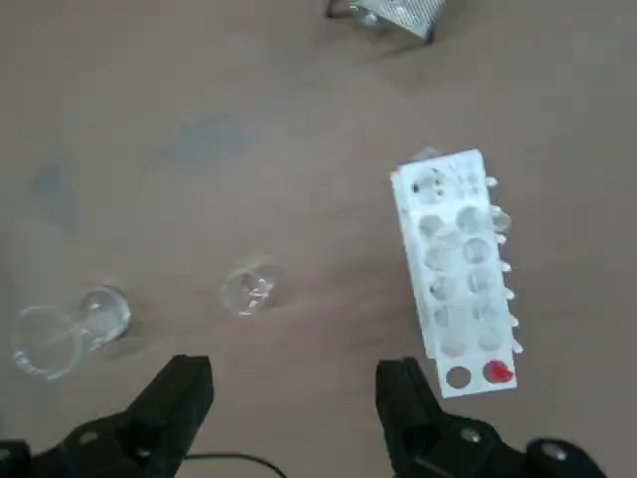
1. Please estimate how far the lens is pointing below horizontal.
81 degrees
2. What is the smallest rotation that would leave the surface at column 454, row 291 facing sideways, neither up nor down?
87 degrees
